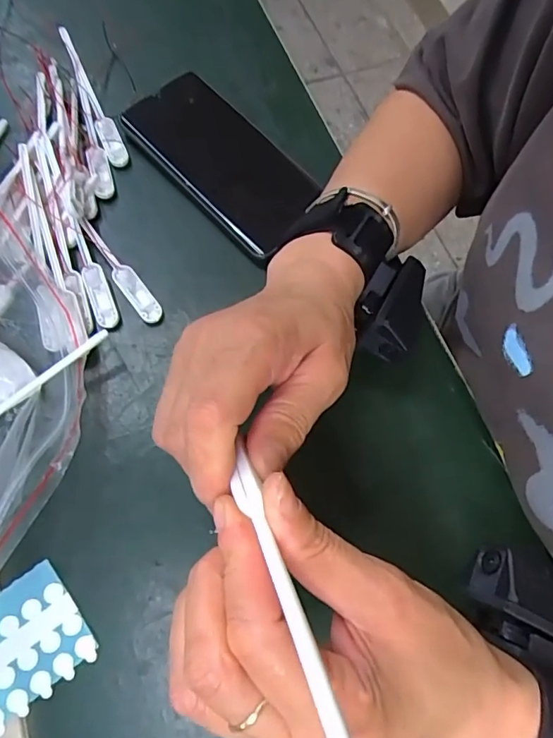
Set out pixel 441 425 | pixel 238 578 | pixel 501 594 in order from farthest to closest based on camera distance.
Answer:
pixel 441 425, pixel 501 594, pixel 238 578

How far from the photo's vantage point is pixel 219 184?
14.12 inches

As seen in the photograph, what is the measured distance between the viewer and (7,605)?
277 millimetres

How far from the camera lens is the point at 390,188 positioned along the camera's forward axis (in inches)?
13.15

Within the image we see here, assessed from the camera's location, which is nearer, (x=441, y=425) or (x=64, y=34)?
(x=441, y=425)

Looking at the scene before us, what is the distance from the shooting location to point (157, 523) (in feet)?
0.970

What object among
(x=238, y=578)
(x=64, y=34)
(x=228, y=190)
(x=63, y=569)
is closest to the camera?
(x=238, y=578)

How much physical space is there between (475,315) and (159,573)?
0.768 feet

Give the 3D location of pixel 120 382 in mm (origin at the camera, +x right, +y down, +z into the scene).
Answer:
(-98, 8, 323)

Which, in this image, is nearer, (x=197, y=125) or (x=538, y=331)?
(x=538, y=331)

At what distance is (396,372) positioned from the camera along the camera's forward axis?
0.326m

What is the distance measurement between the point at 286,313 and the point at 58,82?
1.023 feet

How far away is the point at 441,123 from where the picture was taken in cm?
33.2

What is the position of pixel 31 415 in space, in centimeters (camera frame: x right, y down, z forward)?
(-14.2, 2.7, 29.6)

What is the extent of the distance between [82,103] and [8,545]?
320mm

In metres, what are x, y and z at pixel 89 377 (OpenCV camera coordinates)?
(-0.118, 0.006, 0.323)

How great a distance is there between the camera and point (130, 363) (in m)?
0.327

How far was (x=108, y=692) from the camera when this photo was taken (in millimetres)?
264

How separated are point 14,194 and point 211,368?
0.821 ft

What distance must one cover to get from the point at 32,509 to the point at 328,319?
173mm

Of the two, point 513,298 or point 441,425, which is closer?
point 513,298

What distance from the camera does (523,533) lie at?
0.993 ft

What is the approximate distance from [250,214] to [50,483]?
21.6cm
